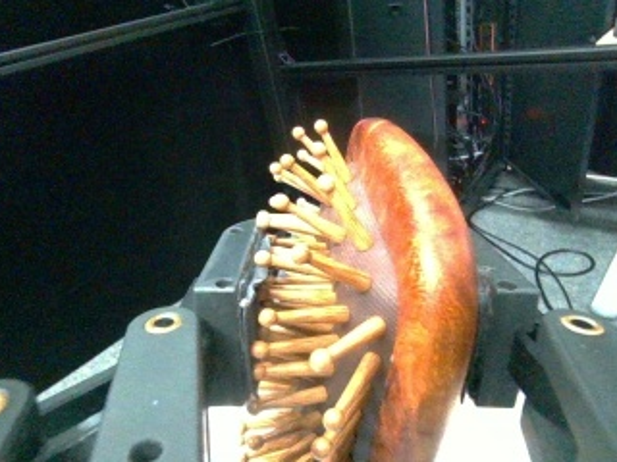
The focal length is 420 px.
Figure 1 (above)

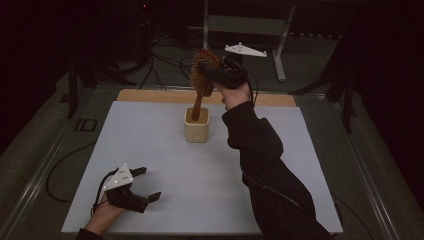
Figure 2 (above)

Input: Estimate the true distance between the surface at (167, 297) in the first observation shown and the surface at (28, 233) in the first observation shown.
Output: 0.45 m
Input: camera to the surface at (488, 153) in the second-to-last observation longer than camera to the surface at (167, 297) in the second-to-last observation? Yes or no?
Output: Yes
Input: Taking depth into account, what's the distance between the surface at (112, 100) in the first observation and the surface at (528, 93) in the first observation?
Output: 1.43 m
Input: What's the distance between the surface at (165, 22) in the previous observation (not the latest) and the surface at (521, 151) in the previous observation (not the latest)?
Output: 1.43 m
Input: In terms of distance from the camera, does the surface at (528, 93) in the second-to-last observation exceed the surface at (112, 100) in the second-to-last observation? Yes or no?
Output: Yes
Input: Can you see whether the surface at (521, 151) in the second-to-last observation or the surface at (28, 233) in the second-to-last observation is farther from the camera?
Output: The surface at (521, 151) in the second-to-last observation
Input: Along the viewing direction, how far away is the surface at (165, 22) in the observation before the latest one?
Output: 1.03 m
